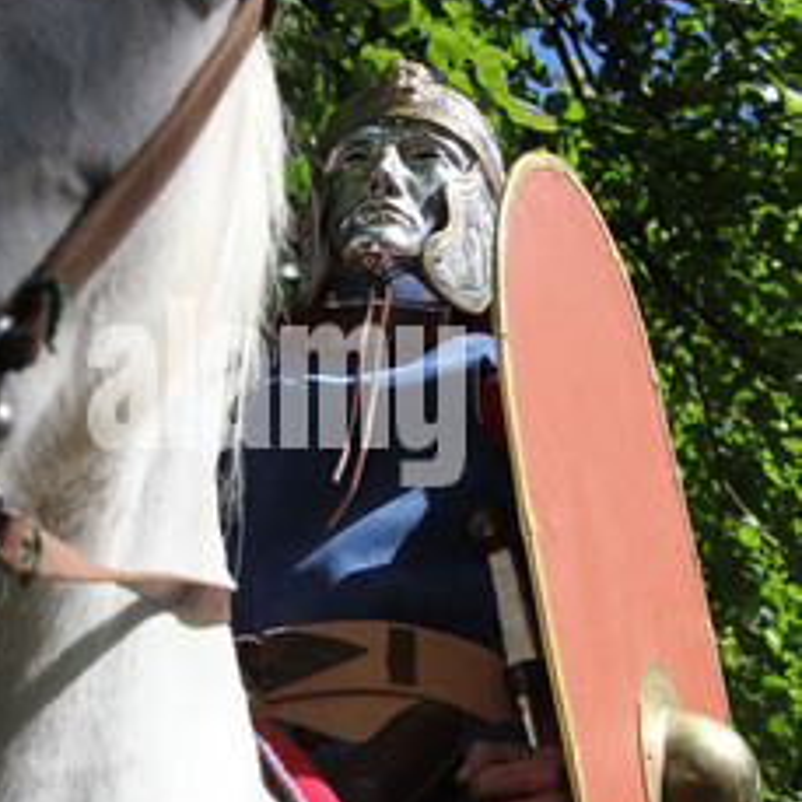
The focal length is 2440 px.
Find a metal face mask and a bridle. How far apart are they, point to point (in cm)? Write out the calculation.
Metal face mask: at (408, 190), depth ≈ 253.8 cm
Bridle: at (92, 253), depth ≈ 148.5 cm
Gap across the image ≈ 28.7 cm
Depth gap = 253.8 - 148.5 = 105.3 cm
Total distance = √(gap across the image² + depth gap²) = √(28.7² + 105.3²) = 109.1 cm
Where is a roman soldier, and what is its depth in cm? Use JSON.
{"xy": [425, 611], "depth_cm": 221.4}
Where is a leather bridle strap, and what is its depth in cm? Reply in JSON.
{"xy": [124, 197], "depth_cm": 149.7}
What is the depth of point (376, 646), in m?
2.150
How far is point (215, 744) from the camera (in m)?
1.644
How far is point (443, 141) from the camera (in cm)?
259.3
